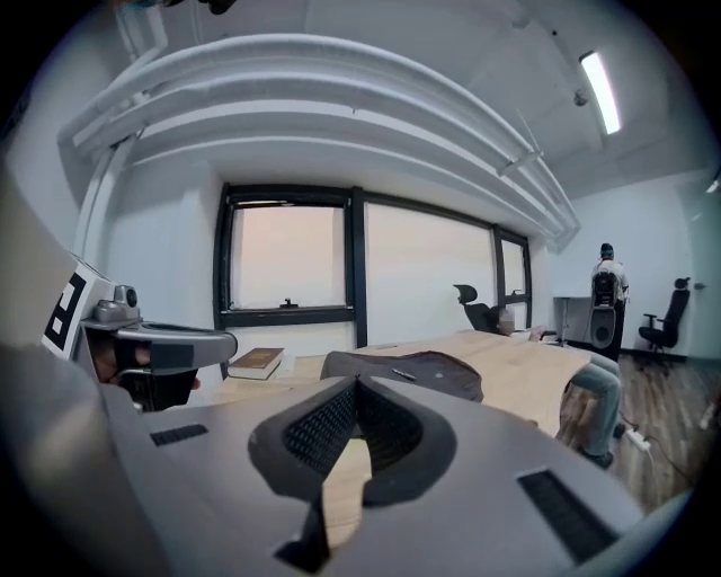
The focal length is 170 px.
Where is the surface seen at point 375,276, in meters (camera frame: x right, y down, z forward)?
(0.106, -0.110, 1.188)

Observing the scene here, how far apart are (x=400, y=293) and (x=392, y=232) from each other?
18.27 inches

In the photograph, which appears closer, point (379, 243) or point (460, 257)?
point (379, 243)

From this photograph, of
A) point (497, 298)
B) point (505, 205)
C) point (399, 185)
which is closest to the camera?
point (399, 185)

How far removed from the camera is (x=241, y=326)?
2.951 feet

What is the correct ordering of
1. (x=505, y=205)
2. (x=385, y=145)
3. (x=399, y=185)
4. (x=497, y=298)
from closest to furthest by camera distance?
(x=385, y=145) → (x=399, y=185) → (x=505, y=205) → (x=497, y=298)

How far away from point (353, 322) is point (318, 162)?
39.41 inches

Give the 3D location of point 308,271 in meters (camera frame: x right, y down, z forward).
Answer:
(-0.341, -0.138, 1.076)

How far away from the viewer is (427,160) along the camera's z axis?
3.202ft

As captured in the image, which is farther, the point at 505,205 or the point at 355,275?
the point at 505,205

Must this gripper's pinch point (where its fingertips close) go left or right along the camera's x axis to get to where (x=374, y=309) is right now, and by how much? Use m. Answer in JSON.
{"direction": "right", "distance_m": 0.104}

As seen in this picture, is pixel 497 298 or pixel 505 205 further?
pixel 497 298

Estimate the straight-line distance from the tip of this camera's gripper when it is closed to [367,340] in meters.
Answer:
1.08

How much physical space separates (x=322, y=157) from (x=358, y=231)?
49.6cm

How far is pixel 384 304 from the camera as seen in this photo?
3.931 ft

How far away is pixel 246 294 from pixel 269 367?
635mm

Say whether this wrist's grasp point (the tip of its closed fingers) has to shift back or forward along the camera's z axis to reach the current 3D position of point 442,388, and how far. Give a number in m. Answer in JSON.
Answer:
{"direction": "forward", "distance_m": 0.275}

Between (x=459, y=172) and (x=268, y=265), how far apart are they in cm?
155.1

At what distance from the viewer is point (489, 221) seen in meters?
1.54

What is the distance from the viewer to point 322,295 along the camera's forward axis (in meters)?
1.11

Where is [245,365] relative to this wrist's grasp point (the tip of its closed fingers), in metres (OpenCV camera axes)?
(-0.403, 0.207, 0.404)

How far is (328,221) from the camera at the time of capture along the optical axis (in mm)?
1108

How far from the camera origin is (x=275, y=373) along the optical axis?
534 mm

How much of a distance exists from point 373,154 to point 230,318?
1.31 meters

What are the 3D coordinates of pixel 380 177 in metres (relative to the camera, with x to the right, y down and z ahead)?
(0.126, -0.741, 0.975)

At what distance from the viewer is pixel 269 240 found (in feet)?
3.27

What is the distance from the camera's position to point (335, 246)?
1.13m
